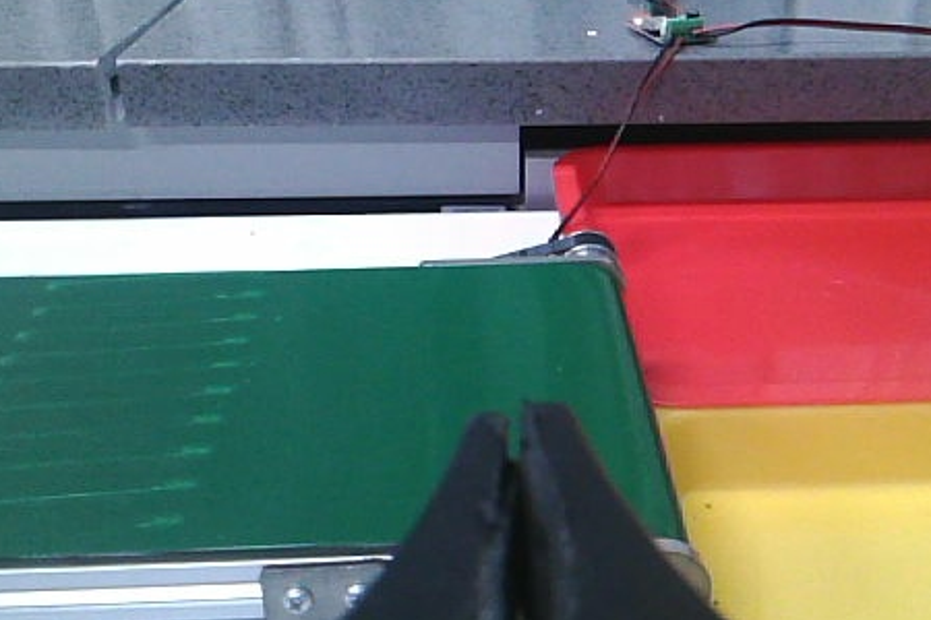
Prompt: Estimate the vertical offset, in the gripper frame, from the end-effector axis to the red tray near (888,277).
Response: It's 14.0 centimetres down.

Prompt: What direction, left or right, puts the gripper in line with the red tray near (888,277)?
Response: Should be right.

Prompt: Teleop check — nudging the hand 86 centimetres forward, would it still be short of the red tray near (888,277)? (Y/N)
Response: N

